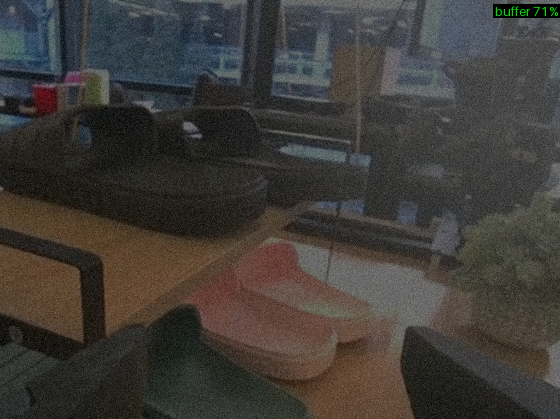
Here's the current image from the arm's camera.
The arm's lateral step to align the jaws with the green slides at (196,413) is 36 millimetres to the left.
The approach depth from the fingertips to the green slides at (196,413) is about 192 millimetres.
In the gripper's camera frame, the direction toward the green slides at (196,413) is down.
